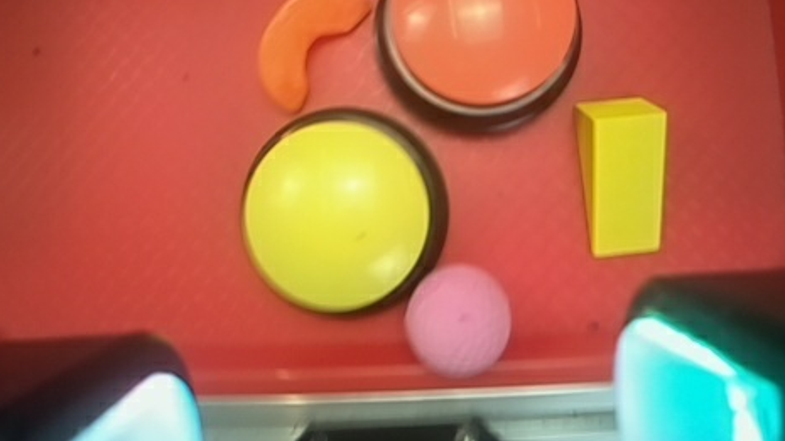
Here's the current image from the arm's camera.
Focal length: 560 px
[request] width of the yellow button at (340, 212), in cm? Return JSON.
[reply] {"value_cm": 7.9}
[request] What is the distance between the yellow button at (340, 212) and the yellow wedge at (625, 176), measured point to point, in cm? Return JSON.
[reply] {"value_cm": 11.9}
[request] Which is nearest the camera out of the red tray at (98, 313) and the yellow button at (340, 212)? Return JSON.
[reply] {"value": "yellow button"}
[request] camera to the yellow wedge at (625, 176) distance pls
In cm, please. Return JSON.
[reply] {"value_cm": 23.0}
